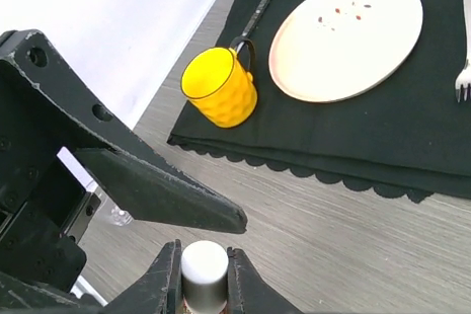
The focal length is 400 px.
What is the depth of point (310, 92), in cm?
54.0
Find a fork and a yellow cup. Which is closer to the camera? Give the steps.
Fork: pixel (470, 81), depth ≈ 43.8 cm
Yellow cup: pixel (216, 81), depth ≈ 55.8 cm
Depths: 43.8 < 55.8
Answer: fork
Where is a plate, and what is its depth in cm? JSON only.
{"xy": [352, 32], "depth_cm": 54.5}
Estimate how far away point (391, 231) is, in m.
0.432
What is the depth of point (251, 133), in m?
0.574
